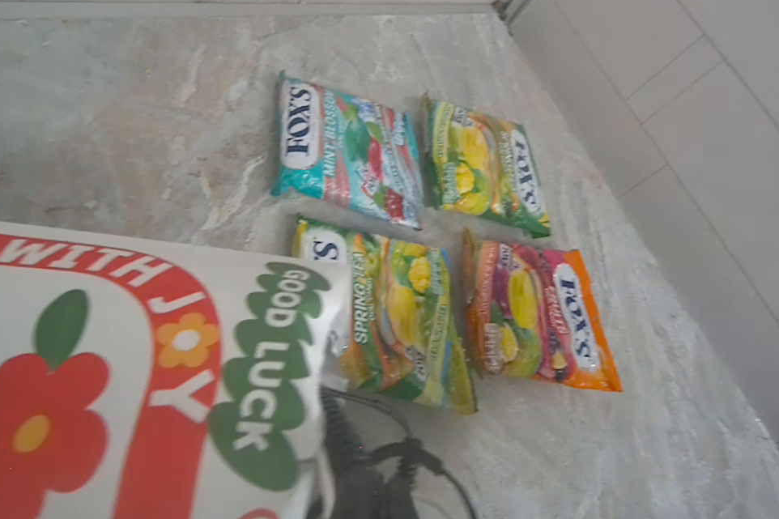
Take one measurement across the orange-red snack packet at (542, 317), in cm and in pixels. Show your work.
Real size ≈ 13.1 cm
Opposite edges: (533, 377), (553, 250)
Apparent size = sqrt((553 - 533)^2 + (377 - 250)^2) = 129 px
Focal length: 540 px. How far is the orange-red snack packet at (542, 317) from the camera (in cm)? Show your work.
Depth = focal length * real size / apparent size = 540 * 13.1 / 129 = 54.8 cm
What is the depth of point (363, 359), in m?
0.422
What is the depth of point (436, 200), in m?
0.557
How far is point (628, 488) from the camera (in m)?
0.487
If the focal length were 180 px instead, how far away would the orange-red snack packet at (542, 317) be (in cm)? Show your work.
Depth = focal length * real size / apparent size = 180 * 13.1 / 129 = 18.3 cm
